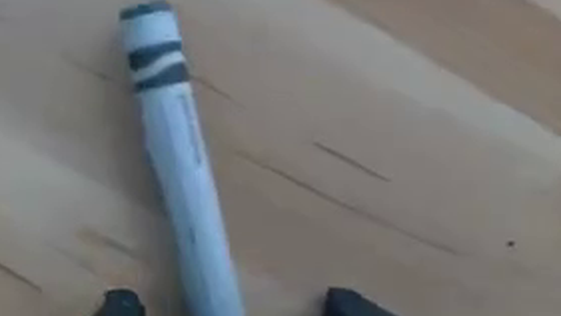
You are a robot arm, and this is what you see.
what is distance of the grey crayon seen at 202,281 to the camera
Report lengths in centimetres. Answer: 10 centimetres
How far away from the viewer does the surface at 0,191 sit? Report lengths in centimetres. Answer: 10 centimetres
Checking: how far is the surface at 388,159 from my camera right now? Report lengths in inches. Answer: 4 inches
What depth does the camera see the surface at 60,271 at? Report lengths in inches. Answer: 4 inches
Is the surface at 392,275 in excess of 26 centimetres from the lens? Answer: no
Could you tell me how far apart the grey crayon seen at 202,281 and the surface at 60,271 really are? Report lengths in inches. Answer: 1 inch
